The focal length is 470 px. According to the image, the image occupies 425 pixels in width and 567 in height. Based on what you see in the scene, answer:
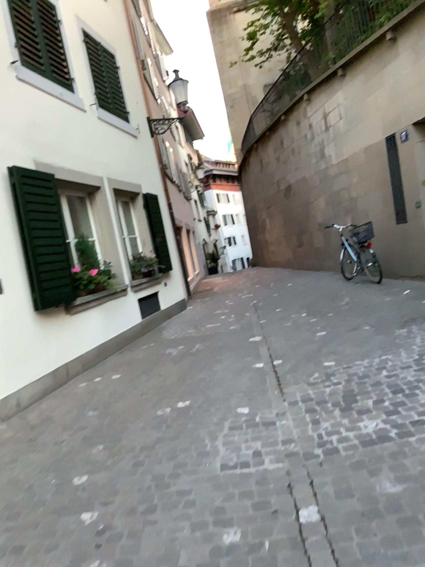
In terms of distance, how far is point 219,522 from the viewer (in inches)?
88.3

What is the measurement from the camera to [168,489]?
8.61 feet

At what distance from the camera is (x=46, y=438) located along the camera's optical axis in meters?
3.66

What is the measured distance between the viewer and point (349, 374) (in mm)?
3936

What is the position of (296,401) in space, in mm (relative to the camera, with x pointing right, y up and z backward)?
(658, -955, -3641)

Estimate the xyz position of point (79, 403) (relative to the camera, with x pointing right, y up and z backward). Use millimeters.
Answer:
(-1224, -1168, -4375)

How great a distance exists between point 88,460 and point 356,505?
178 centimetres

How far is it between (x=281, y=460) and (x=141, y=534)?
0.92 m

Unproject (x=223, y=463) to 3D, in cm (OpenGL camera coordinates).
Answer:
(7, -112, -285)

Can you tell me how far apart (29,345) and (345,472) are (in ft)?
11.2

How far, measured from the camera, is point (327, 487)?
239cm

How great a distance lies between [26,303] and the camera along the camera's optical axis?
4832 millimetres

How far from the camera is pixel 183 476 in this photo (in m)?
2.75

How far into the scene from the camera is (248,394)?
400 centimetres

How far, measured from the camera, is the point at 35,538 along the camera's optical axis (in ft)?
7.75
